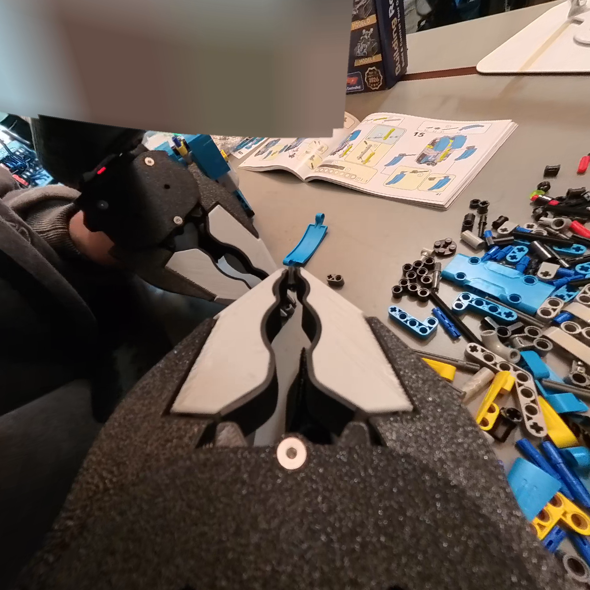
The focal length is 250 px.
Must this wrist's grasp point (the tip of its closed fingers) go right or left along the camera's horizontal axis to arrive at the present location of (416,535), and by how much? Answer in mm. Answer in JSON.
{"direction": "right", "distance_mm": 21}

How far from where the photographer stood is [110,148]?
0.376ft

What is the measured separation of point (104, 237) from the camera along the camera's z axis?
7.92 inches

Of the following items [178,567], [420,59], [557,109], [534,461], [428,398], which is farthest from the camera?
[420,59]

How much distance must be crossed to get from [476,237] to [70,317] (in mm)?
316

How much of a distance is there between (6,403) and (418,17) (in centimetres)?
386.7

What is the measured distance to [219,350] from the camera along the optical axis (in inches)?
3.19

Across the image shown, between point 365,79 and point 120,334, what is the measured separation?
519 millimetres

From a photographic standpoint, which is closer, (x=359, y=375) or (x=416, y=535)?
(x=416, y=535)

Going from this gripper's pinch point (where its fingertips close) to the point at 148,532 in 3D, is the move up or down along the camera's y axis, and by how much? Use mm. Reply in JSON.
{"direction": "down", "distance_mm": 55}

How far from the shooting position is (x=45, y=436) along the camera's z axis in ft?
0.494

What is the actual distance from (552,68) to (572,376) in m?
0.340

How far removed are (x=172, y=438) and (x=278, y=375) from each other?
0.140 m

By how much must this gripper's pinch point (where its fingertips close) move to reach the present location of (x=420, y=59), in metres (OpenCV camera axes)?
(0.206, -0.370, 0.252)

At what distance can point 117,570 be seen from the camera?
38 millimetres

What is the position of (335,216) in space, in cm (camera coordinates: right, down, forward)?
(4.4, -8.6, 27.2)

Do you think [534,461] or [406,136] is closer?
[534,461]

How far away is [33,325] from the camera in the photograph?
170mm

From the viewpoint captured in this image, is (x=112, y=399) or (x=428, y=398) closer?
(x=428, y=398)

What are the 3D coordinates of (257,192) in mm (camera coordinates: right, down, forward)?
(-57, -154, 373)

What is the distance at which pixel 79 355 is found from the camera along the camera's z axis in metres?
0.210

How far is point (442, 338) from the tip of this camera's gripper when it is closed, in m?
0.108

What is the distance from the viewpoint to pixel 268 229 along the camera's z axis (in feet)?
1.013

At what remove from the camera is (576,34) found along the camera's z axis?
0.270m

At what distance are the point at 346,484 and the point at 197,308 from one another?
0.260m

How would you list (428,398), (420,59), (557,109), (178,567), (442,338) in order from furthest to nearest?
(420,59), (557,109), (442,338), (428,398), (178,567)

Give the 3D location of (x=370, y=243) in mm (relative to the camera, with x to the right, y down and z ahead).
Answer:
(70, -48, 232)
